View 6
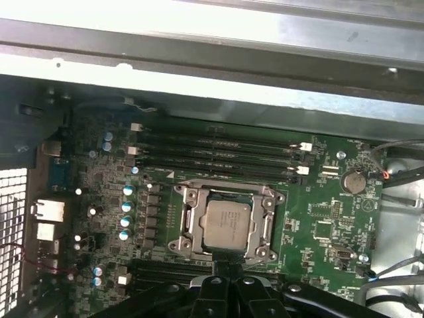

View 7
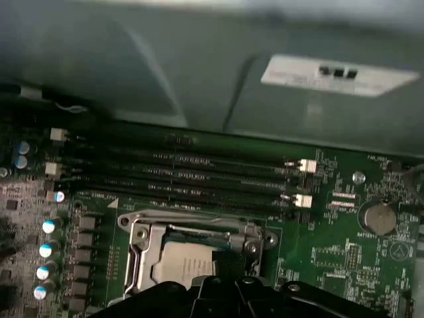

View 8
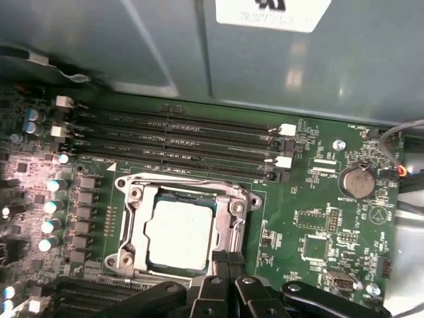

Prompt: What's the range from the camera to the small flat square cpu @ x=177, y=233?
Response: 0.177 m

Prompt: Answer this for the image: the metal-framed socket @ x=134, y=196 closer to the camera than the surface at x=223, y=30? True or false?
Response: false

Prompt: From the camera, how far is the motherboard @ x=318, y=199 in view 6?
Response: 0.248 m

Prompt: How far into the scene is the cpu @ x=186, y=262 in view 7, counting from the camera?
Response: 0.163 m

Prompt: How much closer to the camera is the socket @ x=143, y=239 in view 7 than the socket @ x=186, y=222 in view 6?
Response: 0.078 m

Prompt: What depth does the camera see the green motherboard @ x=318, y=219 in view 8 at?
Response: 0.182 m

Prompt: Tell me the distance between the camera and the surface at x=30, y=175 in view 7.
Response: 0.170 m

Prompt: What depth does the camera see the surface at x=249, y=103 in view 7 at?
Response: 0.092 m

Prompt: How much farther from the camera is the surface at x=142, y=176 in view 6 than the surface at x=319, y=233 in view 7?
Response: 0.074 m

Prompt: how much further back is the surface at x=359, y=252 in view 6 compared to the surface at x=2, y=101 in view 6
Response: 0.114 m

